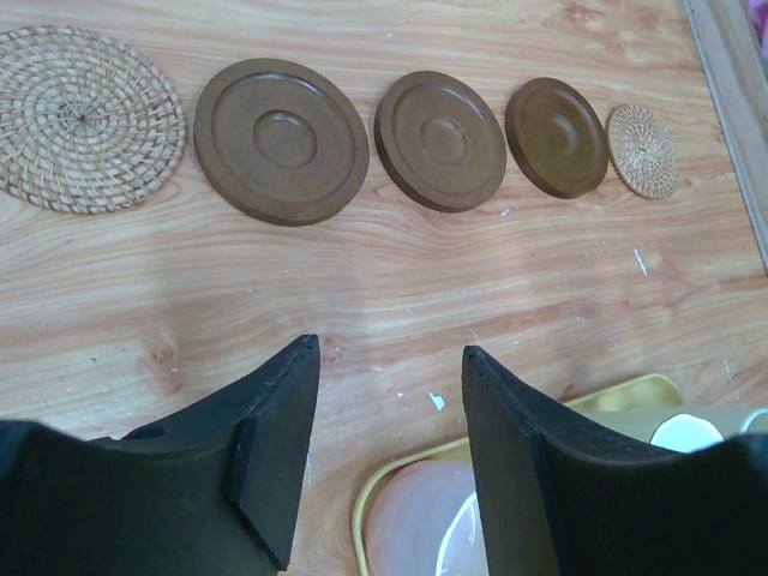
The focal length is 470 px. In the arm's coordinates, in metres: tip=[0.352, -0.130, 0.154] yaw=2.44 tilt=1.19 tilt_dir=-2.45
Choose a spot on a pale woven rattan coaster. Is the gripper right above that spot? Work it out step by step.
Pale woven rattan coaster: pixel (83, 118)
Going straight down, the gripper lands at: (291, 383)
Gap right in the image ≈ -0.128 m
Gap up in the image ≈ 0.131 m
Image right, in the arm's axes = (cos(yaw), sin(yaw)) = (cos(2.44), sin(2.44)) = (-0.764, 0.645)
Image up, in the arm's axes = (-sin(yaw), cos(yaw)) = (-0.645, -0.764)
Move = gap right · image right + gap up · image up = -0.128 · (-0.764, 0.645) + 0.131 · (-0.645, -0.764) = (0.013, -0.183) m
New position = tip + move = (0.352, -0.130) + (0.013, -0.183) = (0.365, -0.313) m
Length of the move = √(0.013² + (-0.183)²) = 0.183 m
Lined up (within 0.02 m)? 0.183 ≥ 0.02, so no
